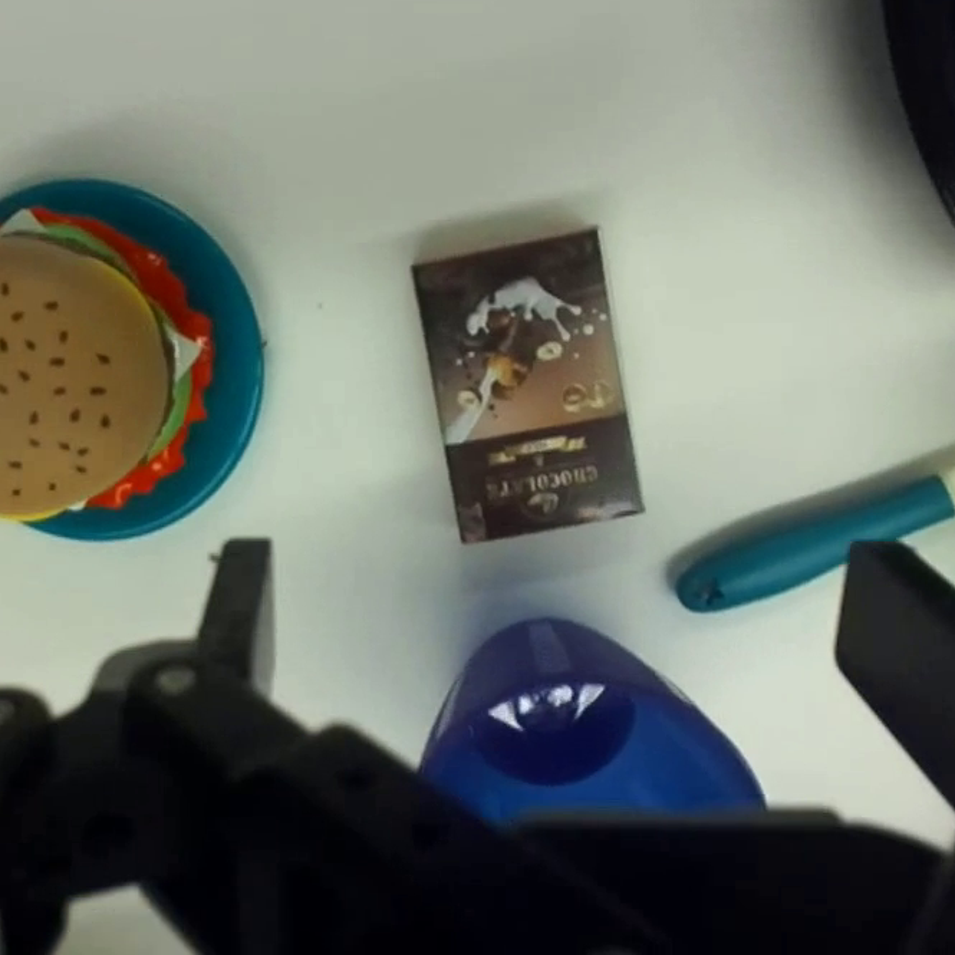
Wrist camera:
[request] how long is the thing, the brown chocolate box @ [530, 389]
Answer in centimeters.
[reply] 7 cm.
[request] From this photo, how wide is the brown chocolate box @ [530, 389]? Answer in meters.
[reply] 0.05 m.
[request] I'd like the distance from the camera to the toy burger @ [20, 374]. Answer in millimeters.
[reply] 230 mm.
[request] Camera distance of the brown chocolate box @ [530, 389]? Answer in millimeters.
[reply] 270 mm.
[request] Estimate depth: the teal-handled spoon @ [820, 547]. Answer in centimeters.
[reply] 28 cm.
